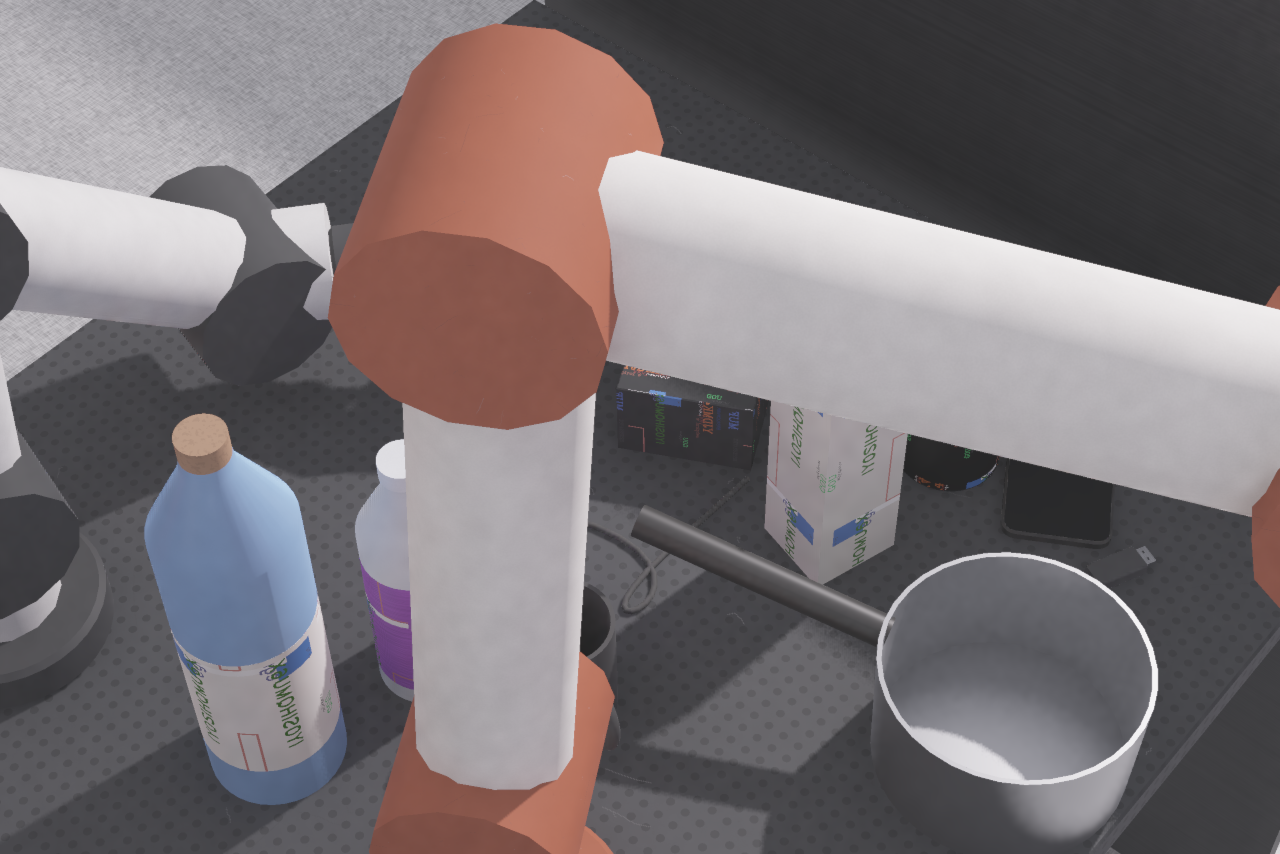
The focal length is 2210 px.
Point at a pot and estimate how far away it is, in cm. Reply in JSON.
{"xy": [980, 689], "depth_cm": 144.5}
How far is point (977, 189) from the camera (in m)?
1.714
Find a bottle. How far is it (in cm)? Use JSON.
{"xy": [246, 618], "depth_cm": 124.8}
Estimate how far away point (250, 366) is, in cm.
152.7
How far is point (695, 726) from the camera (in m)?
1.434
